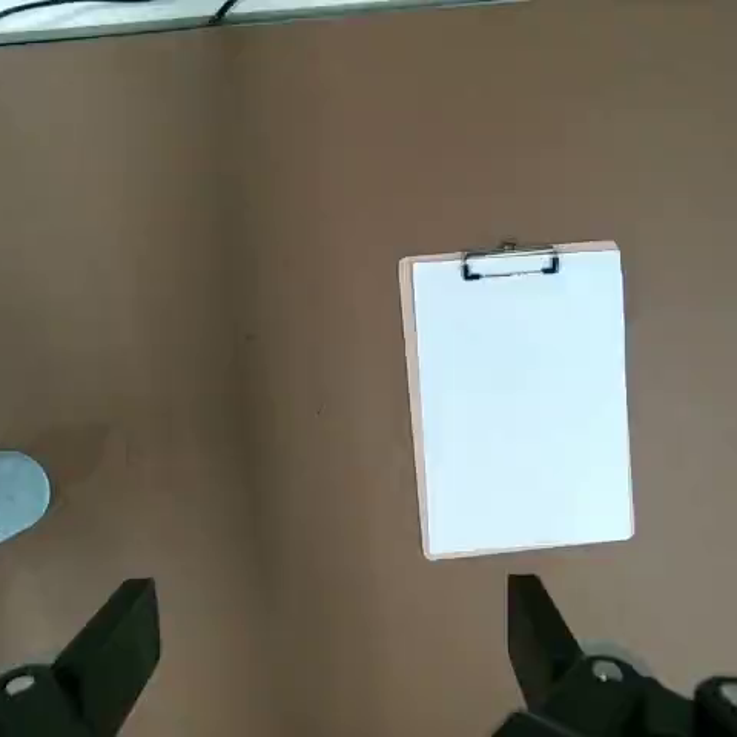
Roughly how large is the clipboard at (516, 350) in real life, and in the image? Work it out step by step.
Actual span ≈ 31.5 cm
Edge pixels: (508, 241), (533, 549)
Apparent span = √((533 − 508)² + (549 − 241)²) = 309 px
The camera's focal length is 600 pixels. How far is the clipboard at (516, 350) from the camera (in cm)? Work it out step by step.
Depth = focal length × actual span ÷ apparent span = 600 × 31.5 ÷ 309 = 61.2 cm
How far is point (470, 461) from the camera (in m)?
0.605
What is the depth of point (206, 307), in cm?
59.0
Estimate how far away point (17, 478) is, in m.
0.554
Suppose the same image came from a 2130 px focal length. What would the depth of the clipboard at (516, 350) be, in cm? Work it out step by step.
Depth = focal length × actual span ÷ apparent span = 2130 × 31.5 ÷ 309 = 217.1 cm
